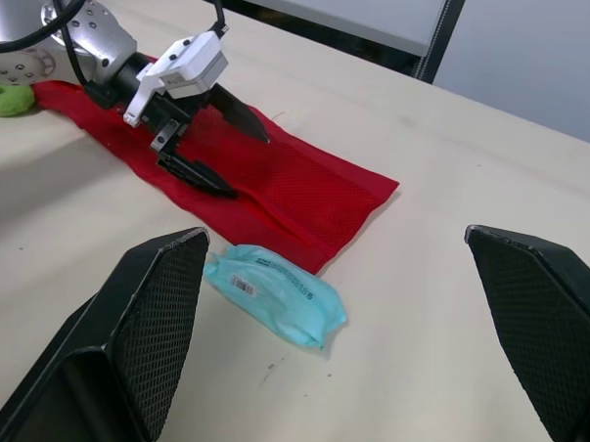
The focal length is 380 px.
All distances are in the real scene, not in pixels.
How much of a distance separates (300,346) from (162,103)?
8.31 inches

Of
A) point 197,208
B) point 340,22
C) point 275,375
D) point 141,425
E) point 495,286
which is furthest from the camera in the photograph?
point 340,22

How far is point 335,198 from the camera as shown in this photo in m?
0.365

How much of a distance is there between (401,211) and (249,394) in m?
0.227

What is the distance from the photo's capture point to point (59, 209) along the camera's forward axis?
308 millimetres

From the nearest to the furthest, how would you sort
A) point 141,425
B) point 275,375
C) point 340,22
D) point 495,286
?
point 141,425, point 495,286, point 275,375, point 340,22

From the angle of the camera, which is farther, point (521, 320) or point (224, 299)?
point (224, 299)

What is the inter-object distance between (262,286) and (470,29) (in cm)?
72.1

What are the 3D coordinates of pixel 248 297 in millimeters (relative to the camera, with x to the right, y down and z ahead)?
(-32, 53, 264)

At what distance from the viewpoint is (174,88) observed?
0.285 meters

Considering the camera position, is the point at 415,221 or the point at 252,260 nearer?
the point at 252,260

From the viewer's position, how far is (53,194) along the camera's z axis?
32.0 centimetres

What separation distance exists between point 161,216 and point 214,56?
13.5 cm

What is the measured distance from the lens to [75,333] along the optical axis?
0.191 feet

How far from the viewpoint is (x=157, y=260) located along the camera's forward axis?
7.3cm

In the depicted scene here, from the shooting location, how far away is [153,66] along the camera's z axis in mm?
290

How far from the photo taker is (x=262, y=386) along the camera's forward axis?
22.9 centimetres

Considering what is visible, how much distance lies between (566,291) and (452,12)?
0.829 m

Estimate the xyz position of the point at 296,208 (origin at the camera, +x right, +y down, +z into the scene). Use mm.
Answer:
(2, -11, 344)

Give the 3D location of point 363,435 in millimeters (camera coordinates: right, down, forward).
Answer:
(39, 122, 216)

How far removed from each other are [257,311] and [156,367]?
0.198 metres

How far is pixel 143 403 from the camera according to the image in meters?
0.064
